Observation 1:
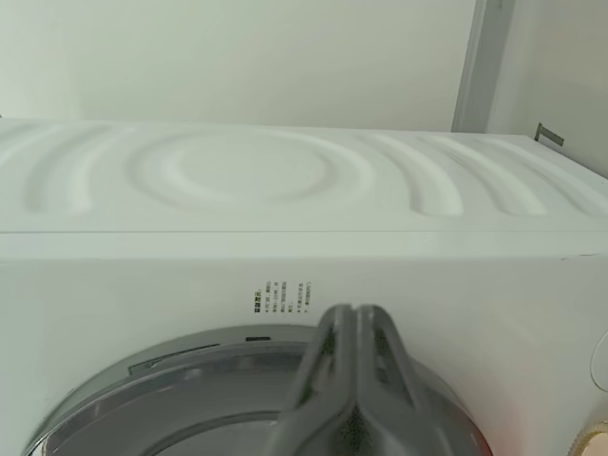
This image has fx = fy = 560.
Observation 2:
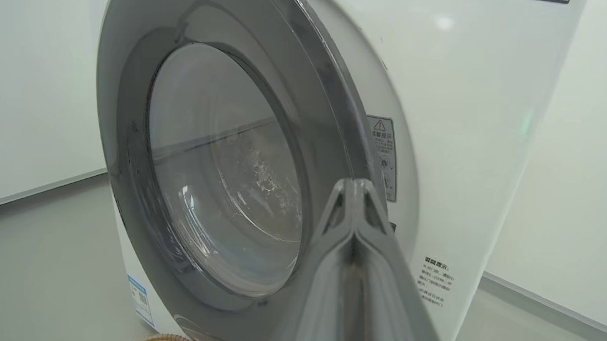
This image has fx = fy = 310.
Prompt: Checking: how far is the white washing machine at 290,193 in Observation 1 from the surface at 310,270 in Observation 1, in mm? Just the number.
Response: 118

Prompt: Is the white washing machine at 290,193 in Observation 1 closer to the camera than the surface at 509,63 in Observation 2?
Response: Nope

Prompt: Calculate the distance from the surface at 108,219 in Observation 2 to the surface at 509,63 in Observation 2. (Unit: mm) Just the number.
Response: 1204

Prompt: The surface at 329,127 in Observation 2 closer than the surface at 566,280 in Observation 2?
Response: Yep

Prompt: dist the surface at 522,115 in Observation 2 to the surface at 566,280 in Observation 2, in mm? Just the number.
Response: 786

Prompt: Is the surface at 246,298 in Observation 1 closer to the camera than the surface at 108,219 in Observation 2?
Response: Yep

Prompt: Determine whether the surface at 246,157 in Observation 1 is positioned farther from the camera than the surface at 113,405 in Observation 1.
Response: Yep

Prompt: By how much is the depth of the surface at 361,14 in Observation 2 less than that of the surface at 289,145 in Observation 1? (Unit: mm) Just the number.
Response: 482

